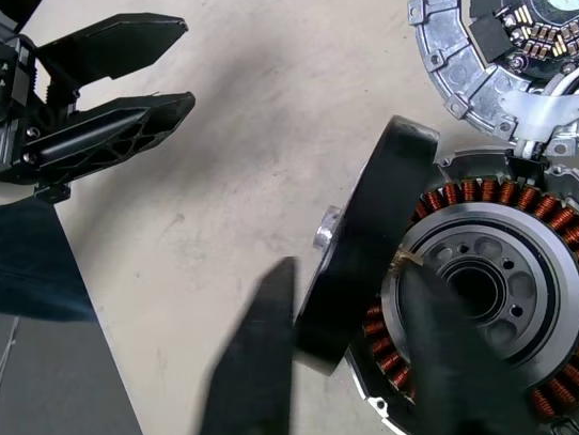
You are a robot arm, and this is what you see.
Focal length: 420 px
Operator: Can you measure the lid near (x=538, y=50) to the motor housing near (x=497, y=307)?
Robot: 7.0 centimetres
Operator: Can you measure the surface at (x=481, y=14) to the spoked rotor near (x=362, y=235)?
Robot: 8.0 centimetres
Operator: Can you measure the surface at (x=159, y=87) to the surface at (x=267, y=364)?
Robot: 27.4 centimetres
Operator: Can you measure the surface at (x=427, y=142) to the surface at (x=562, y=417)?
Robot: 7.4 centimetres
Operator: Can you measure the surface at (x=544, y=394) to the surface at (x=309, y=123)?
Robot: 14.6 centimetres
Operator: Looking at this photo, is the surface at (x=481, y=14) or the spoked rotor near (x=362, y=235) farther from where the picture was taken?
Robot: The surface at (x=481, y=14)
